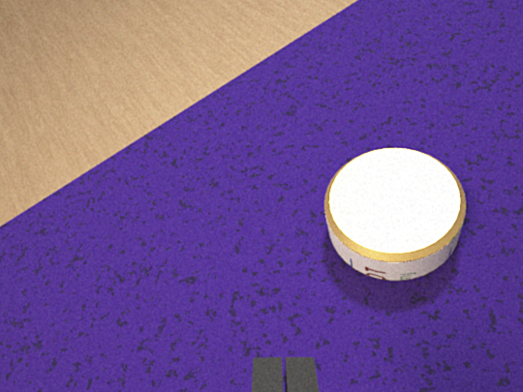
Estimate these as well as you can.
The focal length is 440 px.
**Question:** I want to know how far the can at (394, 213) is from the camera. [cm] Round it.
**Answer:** 26

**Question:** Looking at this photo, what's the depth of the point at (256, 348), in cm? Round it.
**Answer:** 27

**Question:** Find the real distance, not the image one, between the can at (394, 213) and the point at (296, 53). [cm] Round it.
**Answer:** 22

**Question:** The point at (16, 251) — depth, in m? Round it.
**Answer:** 0.37

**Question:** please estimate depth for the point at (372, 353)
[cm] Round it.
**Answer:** 26

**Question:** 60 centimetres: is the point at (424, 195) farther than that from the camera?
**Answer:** no

